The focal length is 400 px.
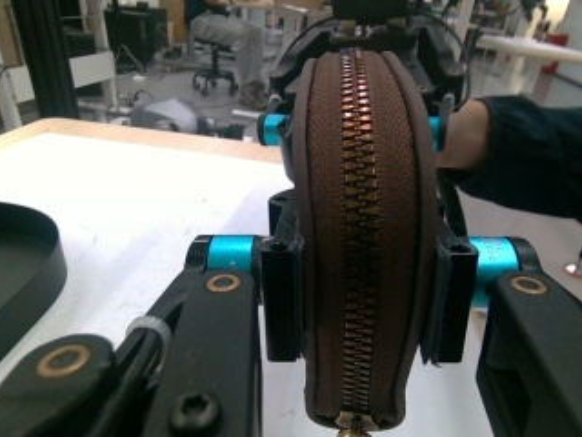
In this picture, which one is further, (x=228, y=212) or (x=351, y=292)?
(x=228, y=212)

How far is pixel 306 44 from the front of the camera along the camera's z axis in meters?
0.222

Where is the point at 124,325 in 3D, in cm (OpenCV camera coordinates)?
(-10.6, 6.8, 26.0)

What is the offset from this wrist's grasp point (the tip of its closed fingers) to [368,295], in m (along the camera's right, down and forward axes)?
(-0.001, 0.009, -0.030)

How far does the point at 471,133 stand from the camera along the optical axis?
0.326m

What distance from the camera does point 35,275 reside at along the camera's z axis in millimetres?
251

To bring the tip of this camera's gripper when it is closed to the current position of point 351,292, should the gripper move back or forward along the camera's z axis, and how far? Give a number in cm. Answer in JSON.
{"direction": "back", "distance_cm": 3.0}

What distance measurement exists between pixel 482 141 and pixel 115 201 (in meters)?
0.345

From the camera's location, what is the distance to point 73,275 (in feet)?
0.978

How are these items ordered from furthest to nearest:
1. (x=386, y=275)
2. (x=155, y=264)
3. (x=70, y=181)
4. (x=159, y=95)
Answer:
1. (x=159, y=95)
2. (x=70, y=181)
3. (x=155, y=264)
4. (x=386, y=275)

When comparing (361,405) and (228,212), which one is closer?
(361,405)

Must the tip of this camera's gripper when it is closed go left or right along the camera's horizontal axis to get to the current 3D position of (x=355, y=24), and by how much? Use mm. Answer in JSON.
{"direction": "right", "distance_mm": 20}

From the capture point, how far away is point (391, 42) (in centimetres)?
21.1

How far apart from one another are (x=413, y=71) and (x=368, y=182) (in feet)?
0.454

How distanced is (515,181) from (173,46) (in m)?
4.425

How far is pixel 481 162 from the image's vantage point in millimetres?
334

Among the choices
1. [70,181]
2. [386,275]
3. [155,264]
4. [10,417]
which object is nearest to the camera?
[10,417]

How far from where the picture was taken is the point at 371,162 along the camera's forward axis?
7.9 cm

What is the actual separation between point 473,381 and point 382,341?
192 mm

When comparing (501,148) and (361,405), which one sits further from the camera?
(501,148)

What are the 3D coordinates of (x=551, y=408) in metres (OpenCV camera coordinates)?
(0.034, 0.025, 0.049)

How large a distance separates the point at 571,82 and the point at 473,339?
14.135 ft

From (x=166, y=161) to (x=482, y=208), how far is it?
5.846 ft

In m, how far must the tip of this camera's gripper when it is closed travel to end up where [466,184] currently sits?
0.284

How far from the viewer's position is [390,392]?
0.091 m

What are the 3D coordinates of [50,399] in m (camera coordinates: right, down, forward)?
(-0.030, 0.023, 0.051)

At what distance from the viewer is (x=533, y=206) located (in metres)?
0.348
